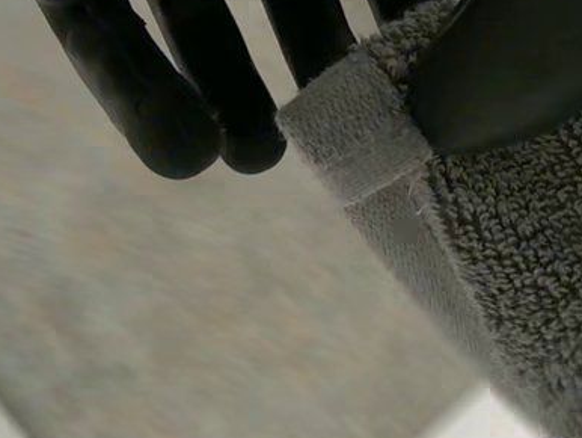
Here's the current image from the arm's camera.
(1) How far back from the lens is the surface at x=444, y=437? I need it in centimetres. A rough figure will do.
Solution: approx. 66 cm
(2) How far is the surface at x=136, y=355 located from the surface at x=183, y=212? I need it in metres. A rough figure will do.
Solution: approx. 0.16 m
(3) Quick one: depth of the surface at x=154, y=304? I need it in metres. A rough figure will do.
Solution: approx. 0.68 m
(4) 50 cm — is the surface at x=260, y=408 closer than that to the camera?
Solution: no
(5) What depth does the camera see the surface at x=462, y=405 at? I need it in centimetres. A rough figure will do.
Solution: approx. 69 cm
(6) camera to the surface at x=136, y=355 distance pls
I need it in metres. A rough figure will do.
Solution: approx. 0.68 m
